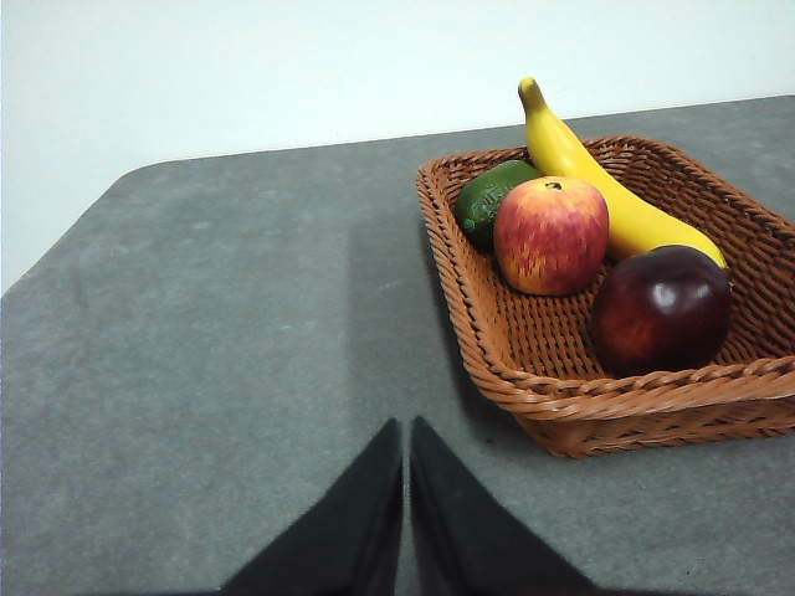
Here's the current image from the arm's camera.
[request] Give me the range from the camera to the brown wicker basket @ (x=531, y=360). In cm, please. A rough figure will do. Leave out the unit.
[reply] 31
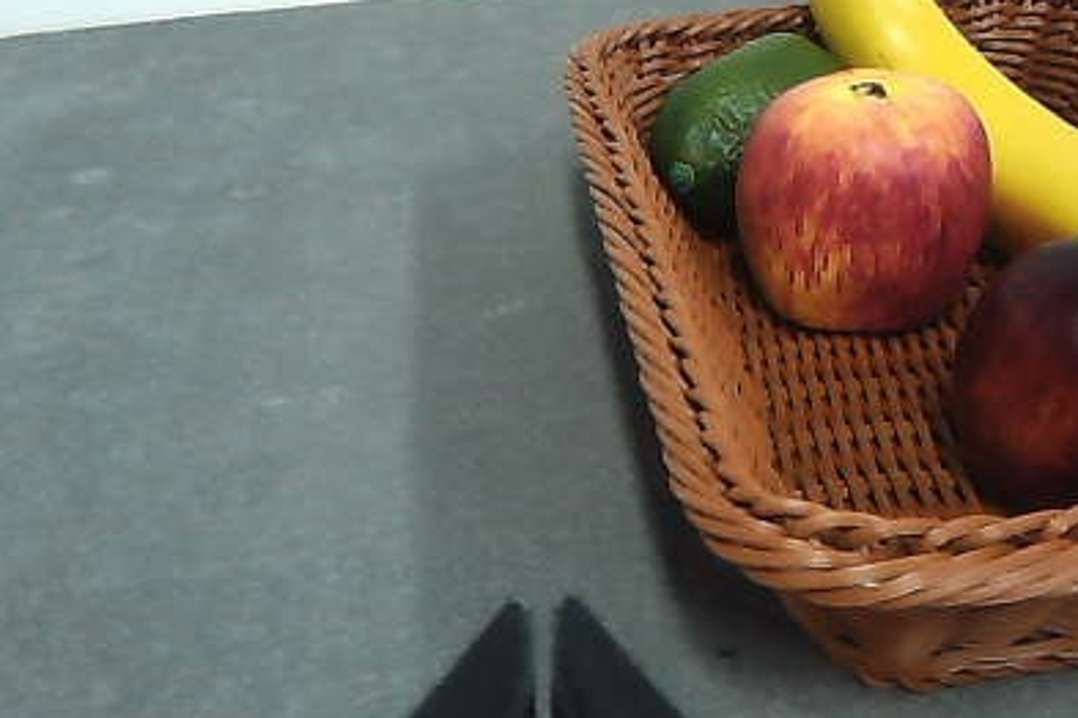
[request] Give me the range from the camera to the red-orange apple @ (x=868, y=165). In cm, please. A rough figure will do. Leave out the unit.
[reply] 32
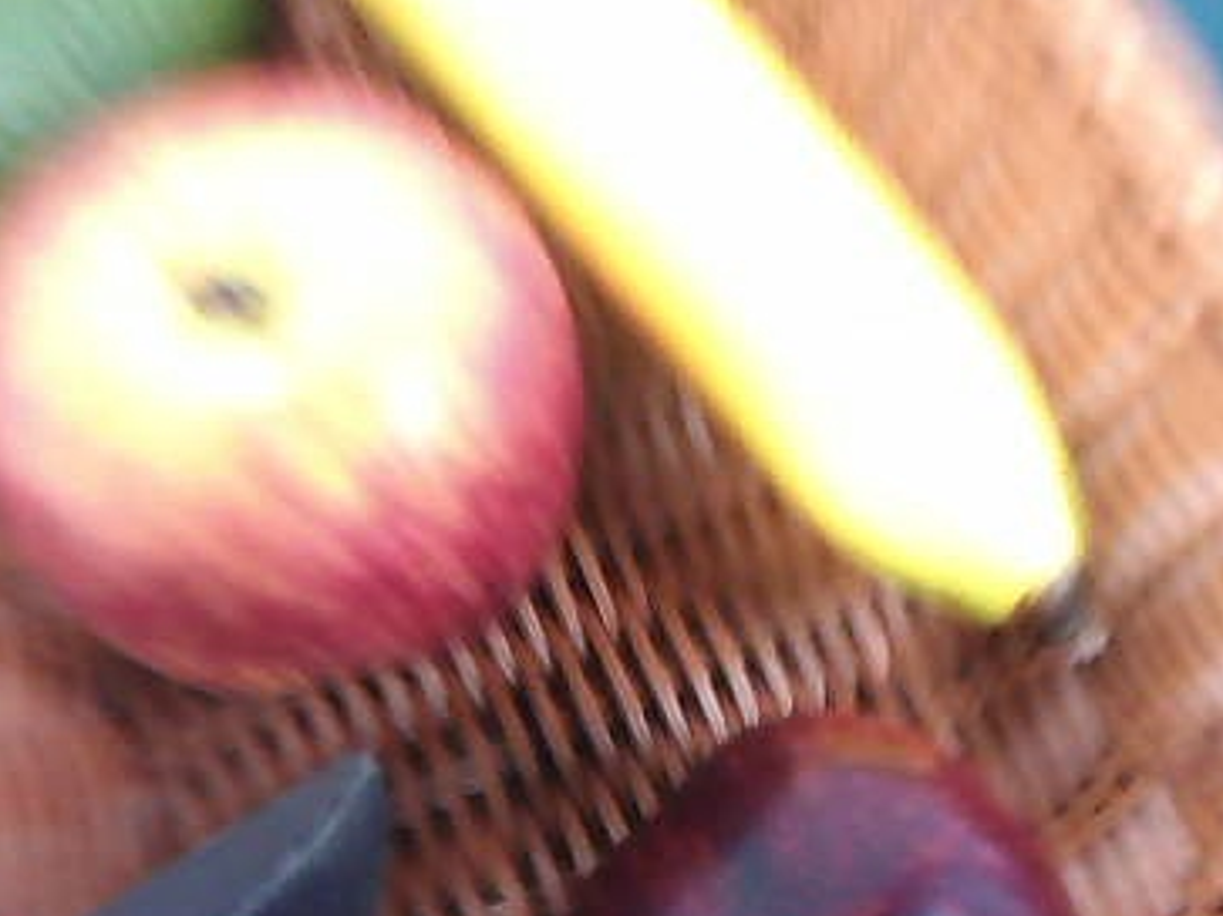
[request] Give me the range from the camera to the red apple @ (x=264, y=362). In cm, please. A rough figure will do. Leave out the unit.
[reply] 16
